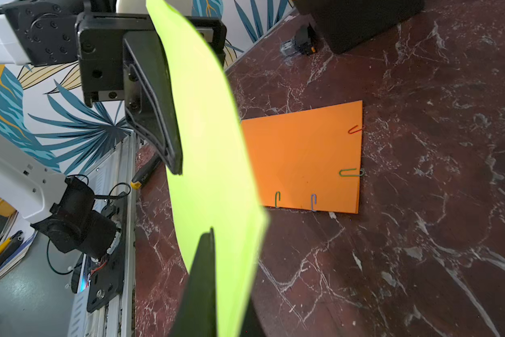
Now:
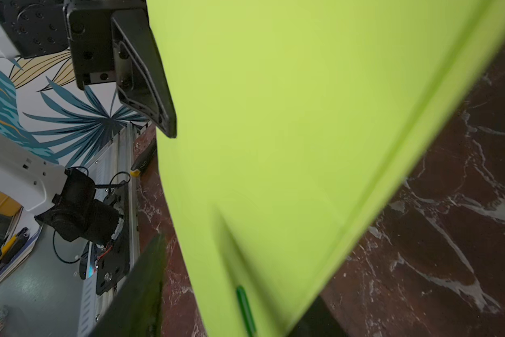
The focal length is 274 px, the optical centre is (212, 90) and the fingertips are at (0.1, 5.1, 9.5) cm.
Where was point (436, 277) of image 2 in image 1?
out of view
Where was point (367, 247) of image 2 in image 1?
[380, 295]
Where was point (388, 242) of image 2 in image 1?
[403, 292]
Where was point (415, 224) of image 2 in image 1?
[433, 275]
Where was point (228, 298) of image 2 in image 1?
out of view
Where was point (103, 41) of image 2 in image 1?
[113, 61]
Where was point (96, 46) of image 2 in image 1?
[106, 65]
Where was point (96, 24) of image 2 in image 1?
[107, 44]
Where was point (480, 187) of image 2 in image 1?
out of view
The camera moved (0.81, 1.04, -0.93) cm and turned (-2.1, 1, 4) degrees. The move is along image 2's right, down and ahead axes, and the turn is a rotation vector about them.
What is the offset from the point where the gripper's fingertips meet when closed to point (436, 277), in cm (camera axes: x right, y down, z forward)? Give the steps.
In image 1: out of view, so can't triangulate
Depth ≈ 22.1 cm
Right of the camera ≈ 18.1 cm
Down from the camera ≈ 14.2 cm
Offset = (right, down, depth) - fingertips = (18.1, 14.2, 22.1) - (0.1, 5.1, 9.5) = (18.0, 9.1, 12.6) cm
If I closed now, would that point be between the fingertips? no
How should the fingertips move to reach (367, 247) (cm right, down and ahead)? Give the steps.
In image 1: (380, 295)
Lens distortion: small, but non-square pixels can throw off triangulation
Depth ≈ 26.2 cm
Right of the camera ≈ 14.9 cm
Down from the camera ≈ 14.1 cm
Offset = (right, down, depth) - fingertips = (14.9, 14.1, 26.2) - (0.1, 5.1, 9.5) = (14.8, 9.0, 16.7) cm
If I closed now, would that point be between the fingertips? no
